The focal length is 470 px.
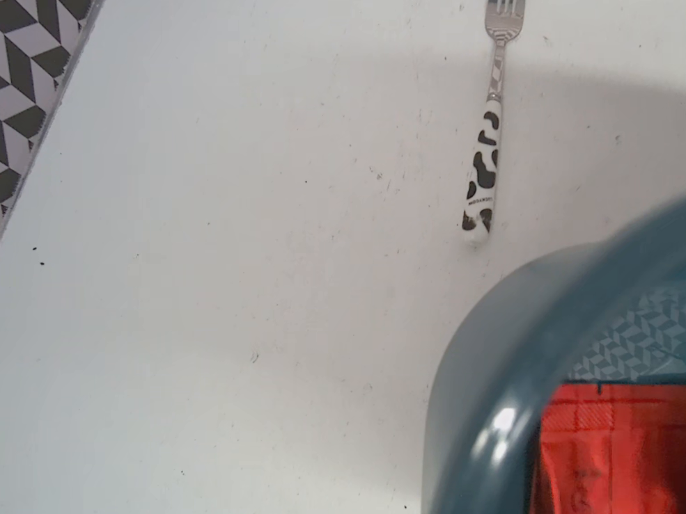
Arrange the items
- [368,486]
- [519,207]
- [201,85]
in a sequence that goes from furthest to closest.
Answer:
1. [201,85]
2. [519,207]
3. [368,486]

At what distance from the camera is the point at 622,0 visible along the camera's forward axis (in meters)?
0.304

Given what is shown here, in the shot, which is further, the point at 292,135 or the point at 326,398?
the point at 292,135

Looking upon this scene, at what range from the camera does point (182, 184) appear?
1.100 ft

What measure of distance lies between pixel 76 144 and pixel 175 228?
10.9 centimetres

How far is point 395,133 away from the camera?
308 mm

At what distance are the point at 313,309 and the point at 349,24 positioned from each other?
0.193m

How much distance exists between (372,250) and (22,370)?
0.771 ft

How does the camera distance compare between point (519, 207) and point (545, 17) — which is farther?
point (545, 17)

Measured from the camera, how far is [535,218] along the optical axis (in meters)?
0.268

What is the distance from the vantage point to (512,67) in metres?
0.305

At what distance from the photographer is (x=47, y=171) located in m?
0.371

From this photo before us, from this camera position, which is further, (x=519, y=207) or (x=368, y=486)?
(x=519, y=207)

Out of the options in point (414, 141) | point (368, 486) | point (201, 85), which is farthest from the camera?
point (201, 85)

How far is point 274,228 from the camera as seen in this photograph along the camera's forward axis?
0.307 m

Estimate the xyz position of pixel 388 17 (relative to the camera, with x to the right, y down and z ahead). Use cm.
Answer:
(3.5, -15.4, 33.9)

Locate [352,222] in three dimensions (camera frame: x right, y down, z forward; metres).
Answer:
(0.009, -0.018, 0.295)

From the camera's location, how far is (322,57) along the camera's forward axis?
34.1cm

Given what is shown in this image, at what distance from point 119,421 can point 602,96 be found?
35.1 centimetres

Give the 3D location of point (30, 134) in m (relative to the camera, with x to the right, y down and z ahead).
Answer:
(-0.225, -0.081, 0.388)

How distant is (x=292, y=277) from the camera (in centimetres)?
29.3

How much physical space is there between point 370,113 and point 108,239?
0.192 meters

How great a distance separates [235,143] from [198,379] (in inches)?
5.84
